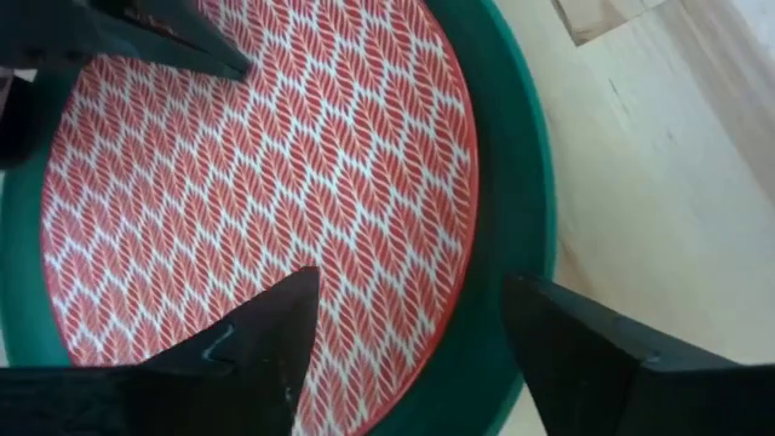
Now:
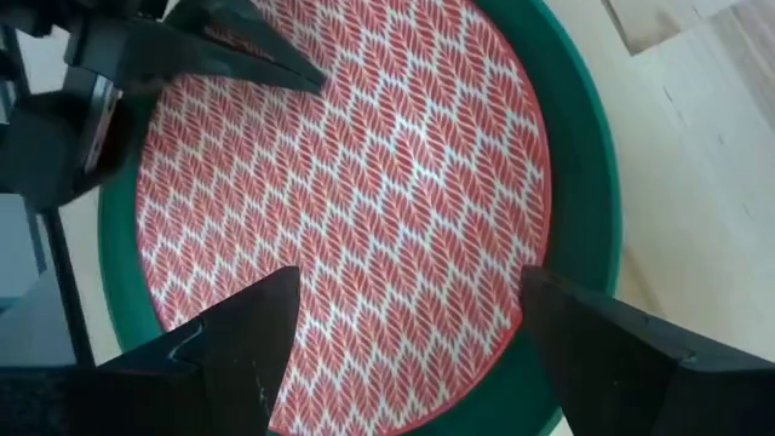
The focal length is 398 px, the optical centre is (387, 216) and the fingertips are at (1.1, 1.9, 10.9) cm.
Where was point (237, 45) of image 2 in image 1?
[156, 28]
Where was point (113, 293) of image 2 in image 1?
[8, 306]
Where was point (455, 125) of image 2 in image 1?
[383, 109]
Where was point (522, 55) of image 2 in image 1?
[450, 31]
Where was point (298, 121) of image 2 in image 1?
[222, 111]
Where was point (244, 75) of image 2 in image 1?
[156, 58]
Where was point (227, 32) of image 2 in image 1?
[148, 15]
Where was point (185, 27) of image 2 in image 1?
[95, 3]
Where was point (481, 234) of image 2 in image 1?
[408, 228]
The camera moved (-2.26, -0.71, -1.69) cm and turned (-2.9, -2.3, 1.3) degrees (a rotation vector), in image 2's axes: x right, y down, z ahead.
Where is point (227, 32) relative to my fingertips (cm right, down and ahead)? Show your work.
Match in image 1: (148, 15)
Lens distortion: small
With the camera's turn undone = (148, 15) rotated by (2.9, 2.3, -1.3) degrees = (159, 0)
Disparity in x = 159 - 227 = -68 px
Pixels from centre = 159 - 387 = -228 px
Depth = (focal length * move right - pixels from centre * move ahead) / disparity = (398 * (-2.26) - (-228) * (-1.69)) / (-68) = (-899.48 - 385.32) / (-68) = -1284.8 / (-68) = 18.9 cm
Right of the camera: about -7.7 cm
Down from the camera: about -8.8 cm
Offset = (right, down, depth) - fingertips = (-7.7, -8.8, 18.9) - (1.1, 1.9, 10.9) = (-8.8, -10.7, 8.0) cm
Between the fingers? no
